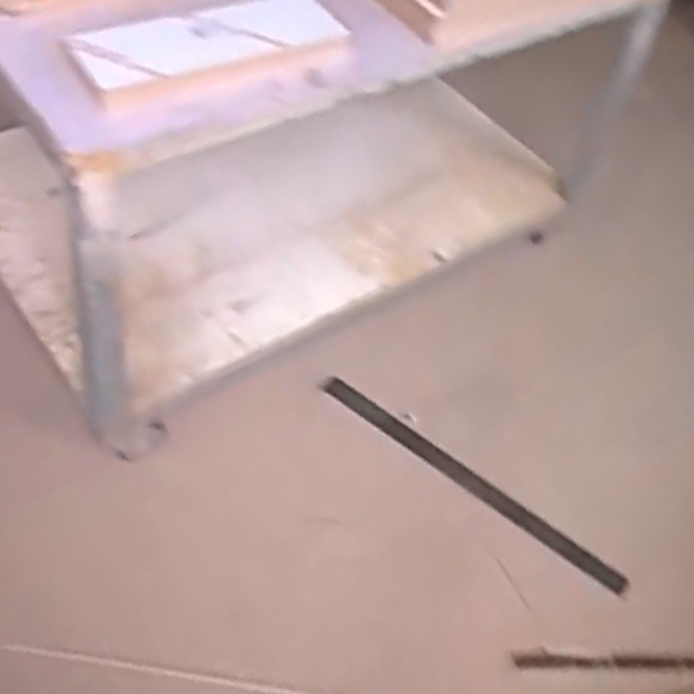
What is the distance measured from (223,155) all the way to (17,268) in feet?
1.55

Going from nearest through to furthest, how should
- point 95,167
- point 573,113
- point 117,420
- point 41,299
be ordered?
point 95,167, point 117,420, point 41,299, point 573,113

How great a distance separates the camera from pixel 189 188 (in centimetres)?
189.9

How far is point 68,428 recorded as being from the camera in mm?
1989

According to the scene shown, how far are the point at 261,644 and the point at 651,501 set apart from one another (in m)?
0.77

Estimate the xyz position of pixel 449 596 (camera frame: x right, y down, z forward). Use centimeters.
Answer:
(19.0, 45.8, 169.3)

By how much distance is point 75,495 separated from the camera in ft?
6.06

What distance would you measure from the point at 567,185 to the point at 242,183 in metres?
0.77

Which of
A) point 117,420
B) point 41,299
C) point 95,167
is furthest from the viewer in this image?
point 41,299

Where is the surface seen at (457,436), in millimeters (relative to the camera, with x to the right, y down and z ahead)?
(216, 173, 1758)

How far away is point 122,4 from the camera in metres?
1.32

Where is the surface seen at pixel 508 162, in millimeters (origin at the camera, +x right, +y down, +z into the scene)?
(371, -425, 2018)

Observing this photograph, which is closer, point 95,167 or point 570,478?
point 95,167

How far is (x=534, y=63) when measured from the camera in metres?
1.86

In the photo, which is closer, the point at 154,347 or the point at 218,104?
the point at 218,104

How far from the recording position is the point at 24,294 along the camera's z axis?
1.68 metres

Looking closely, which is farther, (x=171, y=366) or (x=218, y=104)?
(x=171, y=366)

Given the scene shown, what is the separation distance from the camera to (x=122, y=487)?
1791mm

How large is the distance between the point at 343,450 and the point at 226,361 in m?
0.32

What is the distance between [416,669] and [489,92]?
1179 millimetres

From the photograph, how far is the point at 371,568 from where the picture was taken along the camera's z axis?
1.74 meters

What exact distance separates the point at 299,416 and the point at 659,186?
1144 millimetres

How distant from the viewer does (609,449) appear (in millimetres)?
1771
